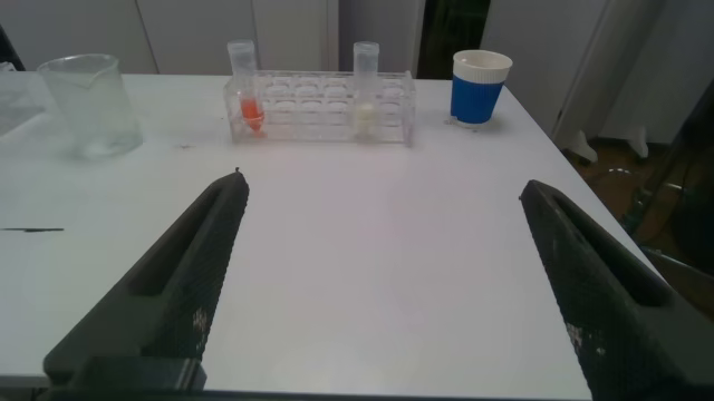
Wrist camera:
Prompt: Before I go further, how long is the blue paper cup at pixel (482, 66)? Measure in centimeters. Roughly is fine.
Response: 10 cm

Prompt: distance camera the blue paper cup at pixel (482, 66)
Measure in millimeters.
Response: 509 mm

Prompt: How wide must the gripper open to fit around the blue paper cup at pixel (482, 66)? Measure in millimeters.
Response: 63 mm

